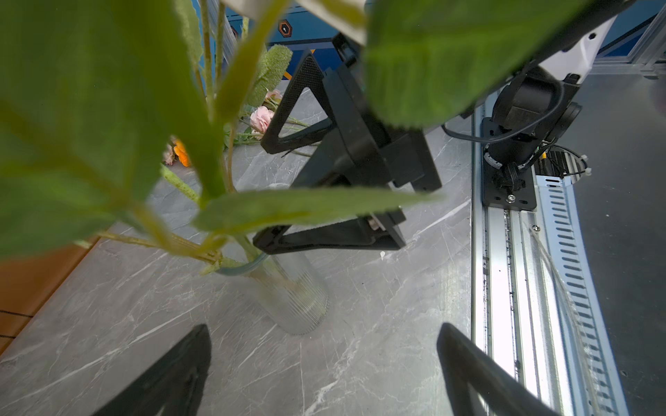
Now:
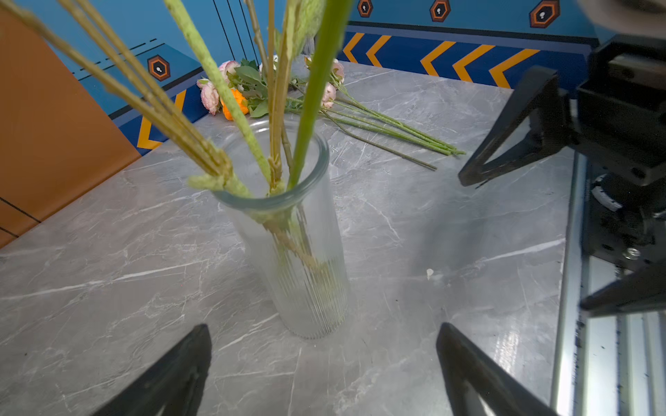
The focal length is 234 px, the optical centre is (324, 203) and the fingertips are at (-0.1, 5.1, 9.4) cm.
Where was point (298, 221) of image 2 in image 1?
[273, 260]
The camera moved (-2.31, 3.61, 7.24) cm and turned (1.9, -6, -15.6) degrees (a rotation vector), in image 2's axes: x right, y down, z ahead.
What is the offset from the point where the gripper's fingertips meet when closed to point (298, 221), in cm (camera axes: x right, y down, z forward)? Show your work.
In image 1: (273, 260)
Lens distortion: small, but non-square pixels can throw off triangulation
Depth by eye ≈ 11.9 cm
Right of the camera = (x − centre x) × depth ÷ focal length = (298 − 324) × 11.9 ÷ 234 = -1.3 cm
Down from the camera = (y − centre y) × depth ÷ focal length = (221 − 203) × 11.9 ÷ 234 = 0.9 cm
Offset = (right, down, depth) − fingertips = (-1.3, 0.9, 11.9) − (-0.1, 5.1, 9.4) = (-1.2, -4.2, 2.5) cm
Between the fingers? no
